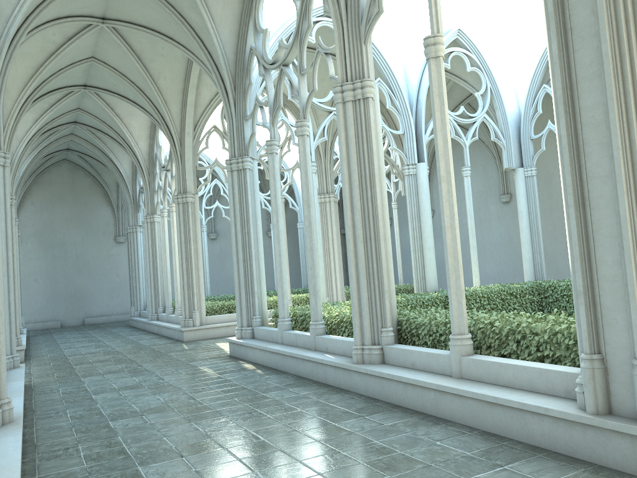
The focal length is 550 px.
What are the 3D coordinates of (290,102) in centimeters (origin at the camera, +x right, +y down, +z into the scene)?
(-87, -431, 1742)

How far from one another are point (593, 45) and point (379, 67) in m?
9.76

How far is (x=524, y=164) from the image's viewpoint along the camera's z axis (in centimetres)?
1540

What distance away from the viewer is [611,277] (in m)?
4.07

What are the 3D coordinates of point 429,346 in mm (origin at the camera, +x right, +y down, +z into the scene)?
(1436, 1387, 7132)

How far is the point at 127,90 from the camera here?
626 inches

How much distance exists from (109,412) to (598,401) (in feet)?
18.5

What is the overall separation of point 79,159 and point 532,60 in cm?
1907

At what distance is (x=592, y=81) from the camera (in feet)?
13.6

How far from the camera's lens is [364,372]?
6.82m

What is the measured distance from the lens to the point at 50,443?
19.0 ft

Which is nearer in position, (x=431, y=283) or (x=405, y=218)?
(x=431, y=283)

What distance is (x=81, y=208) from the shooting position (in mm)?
26119

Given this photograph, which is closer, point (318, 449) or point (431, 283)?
point (318, 449)

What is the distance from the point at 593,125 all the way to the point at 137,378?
321 inches

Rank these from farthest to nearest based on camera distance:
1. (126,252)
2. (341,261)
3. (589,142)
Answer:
(126,252)
(341,261)
(589,142)

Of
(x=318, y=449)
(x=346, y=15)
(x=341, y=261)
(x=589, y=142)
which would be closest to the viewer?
(x=589, y=142)

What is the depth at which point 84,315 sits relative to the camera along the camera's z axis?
25774 millimetres

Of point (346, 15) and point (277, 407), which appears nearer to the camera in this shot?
point (277, 407)

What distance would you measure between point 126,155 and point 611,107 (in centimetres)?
2078

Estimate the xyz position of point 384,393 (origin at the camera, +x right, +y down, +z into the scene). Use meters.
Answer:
(0.78, 1.83, 6.54)

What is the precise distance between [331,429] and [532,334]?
7.38ft

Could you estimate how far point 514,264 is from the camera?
21.4 meters
